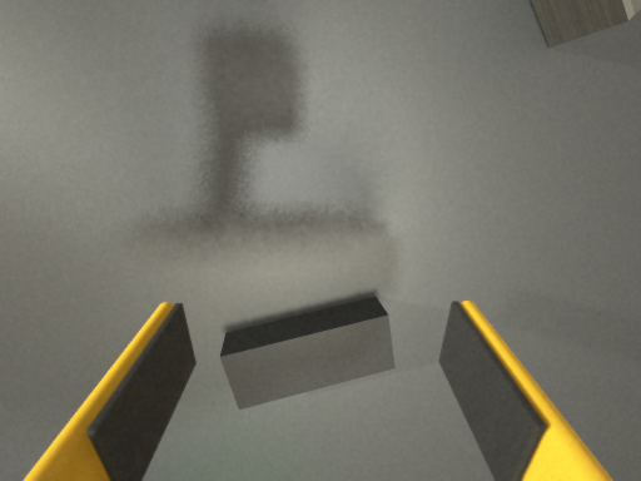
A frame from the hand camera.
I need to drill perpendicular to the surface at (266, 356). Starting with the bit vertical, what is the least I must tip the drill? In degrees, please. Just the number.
0
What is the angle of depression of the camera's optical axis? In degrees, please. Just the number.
70
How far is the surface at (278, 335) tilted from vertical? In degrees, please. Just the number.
1
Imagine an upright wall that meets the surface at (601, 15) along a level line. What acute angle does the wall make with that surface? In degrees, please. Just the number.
0
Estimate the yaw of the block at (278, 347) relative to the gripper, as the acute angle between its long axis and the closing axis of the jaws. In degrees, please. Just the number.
10
